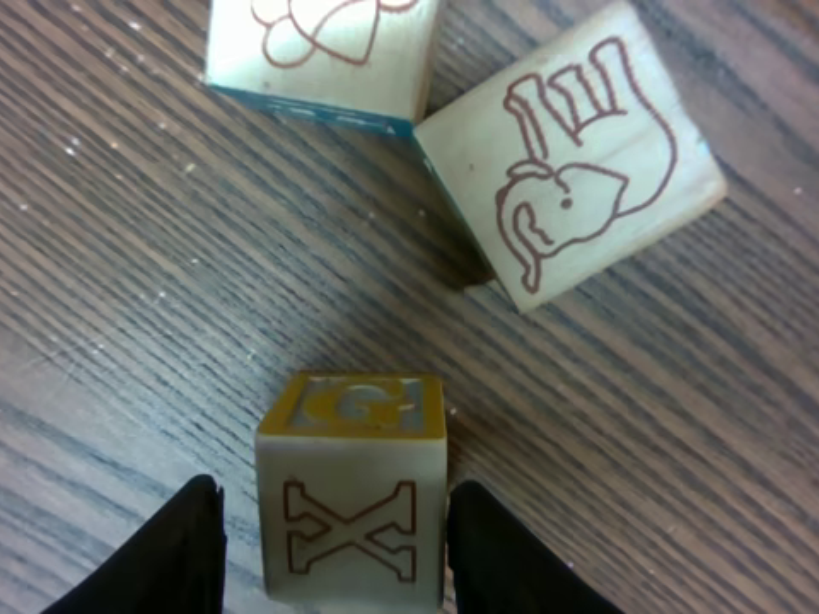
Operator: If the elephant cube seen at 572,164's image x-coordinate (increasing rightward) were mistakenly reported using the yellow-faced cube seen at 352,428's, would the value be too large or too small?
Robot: too small
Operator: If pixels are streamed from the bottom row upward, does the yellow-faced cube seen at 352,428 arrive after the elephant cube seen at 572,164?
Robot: no
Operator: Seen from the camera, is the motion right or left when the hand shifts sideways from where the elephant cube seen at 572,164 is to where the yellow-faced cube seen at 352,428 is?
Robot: left
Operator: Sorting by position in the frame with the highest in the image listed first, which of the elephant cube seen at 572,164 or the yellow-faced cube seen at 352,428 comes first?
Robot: the elephant cube
